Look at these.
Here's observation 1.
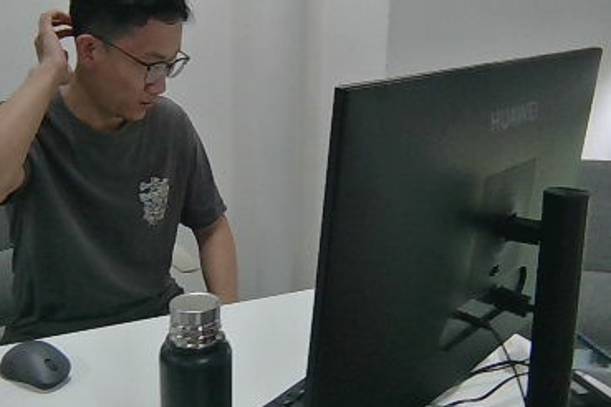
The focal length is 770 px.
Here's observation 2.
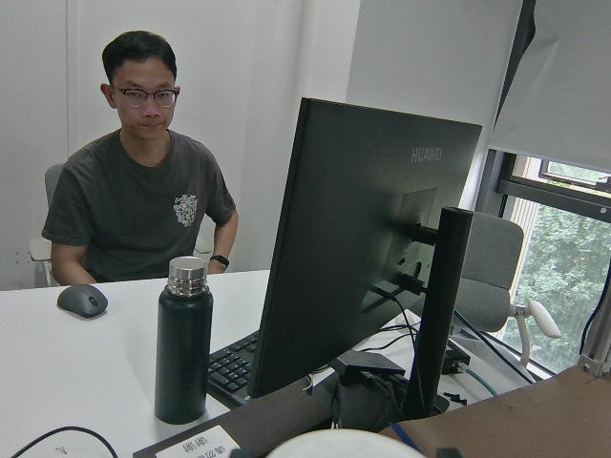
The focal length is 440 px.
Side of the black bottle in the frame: left.
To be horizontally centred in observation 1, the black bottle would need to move right.
